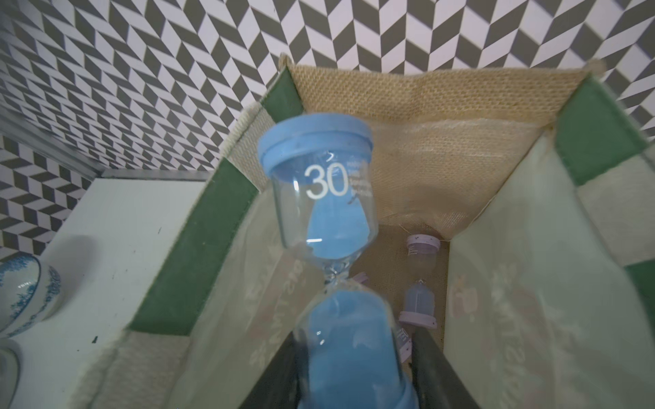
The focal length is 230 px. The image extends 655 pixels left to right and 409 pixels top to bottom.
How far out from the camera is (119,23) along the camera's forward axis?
0.748 feet

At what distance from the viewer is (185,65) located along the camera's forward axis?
255 millimetres

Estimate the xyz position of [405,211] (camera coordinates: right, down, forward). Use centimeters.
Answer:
(8.4, 0.3, 26.6)

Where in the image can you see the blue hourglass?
(323, 198)

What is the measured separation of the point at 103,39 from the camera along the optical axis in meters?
0.24

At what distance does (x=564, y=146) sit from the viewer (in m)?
0.12

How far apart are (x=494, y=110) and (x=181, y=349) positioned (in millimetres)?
198

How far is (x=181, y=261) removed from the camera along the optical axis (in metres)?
0.10

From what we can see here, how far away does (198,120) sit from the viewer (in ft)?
1.07

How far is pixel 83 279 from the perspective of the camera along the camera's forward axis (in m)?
0.38

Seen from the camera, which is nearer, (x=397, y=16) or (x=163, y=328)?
(x=163, y=328)

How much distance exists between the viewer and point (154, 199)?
432mm

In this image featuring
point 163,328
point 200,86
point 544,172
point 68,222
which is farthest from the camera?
point 68,222

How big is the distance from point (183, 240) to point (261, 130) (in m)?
0.06

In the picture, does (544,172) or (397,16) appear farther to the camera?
(397,16)

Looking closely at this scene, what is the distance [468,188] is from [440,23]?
0.411 feet

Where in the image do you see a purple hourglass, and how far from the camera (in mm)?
(420, 283), 271 mm

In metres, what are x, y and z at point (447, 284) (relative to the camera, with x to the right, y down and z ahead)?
(0.136, 0.085, 0.276)
